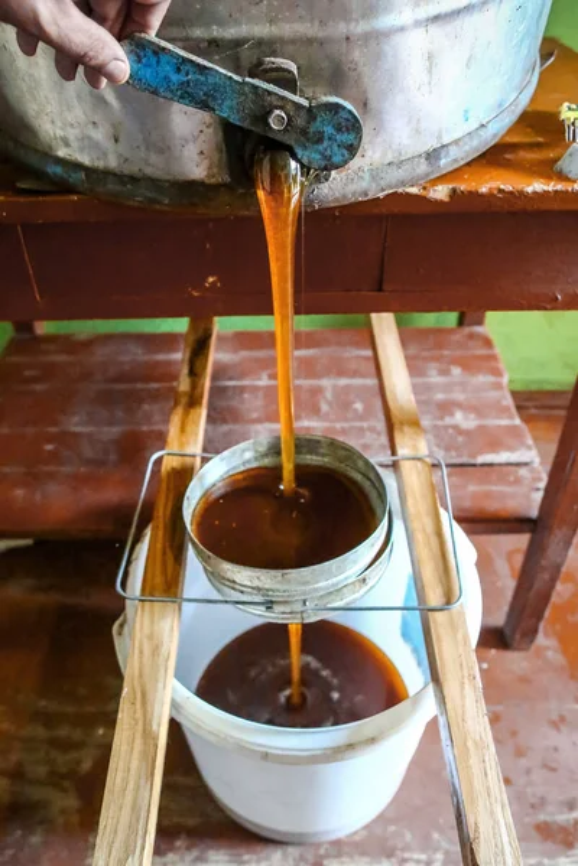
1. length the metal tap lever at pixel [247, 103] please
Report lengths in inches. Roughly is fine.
6 in
